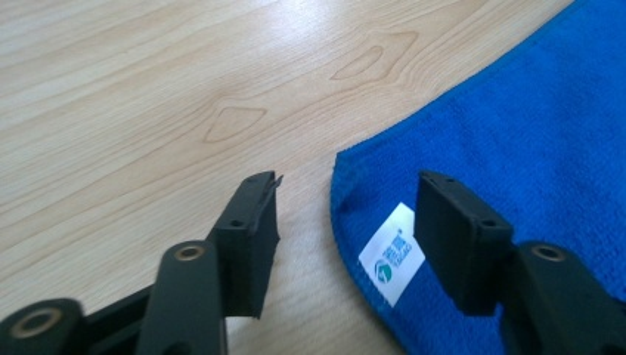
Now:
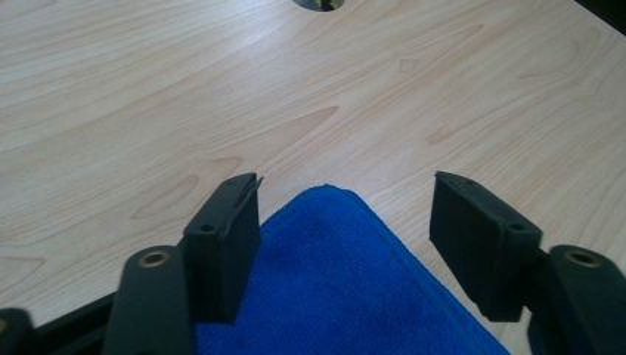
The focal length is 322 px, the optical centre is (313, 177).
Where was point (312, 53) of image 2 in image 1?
out of view
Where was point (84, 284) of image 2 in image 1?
[305, 131]
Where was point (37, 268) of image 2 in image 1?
[261, 117]
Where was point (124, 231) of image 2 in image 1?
[327, 90]
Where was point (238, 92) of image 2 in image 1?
out of view
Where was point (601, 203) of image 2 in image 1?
out of view
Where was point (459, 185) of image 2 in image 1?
on the gripper
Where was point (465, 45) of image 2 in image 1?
out of view
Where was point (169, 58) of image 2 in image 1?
out of view
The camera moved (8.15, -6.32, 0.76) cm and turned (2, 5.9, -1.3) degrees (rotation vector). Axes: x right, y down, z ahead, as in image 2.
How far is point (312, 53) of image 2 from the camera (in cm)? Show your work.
Same point in image 1: out of view, so can't triangulate
Depth ≈ 22.9 cm
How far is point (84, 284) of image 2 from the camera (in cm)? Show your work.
Same point in image 1: (305, 131)
Lens distortion: small
With the camera's turn undone = (305, 131) rotated by (-2, -5.9, 1.3) degrees = (273, 142)
Parallax in x = 273 - 84 = 189 px
Pixels from centre = 273 - 313 = -40 px
Depth = (focal length × move right - pixels from centre × move ahead) / parallax = (322 × 8.15 - (-40) × 0.76) / 189 = (2624.3 - (-30.4)) / 189 = 2654.7 / 189 = 14.0 cm
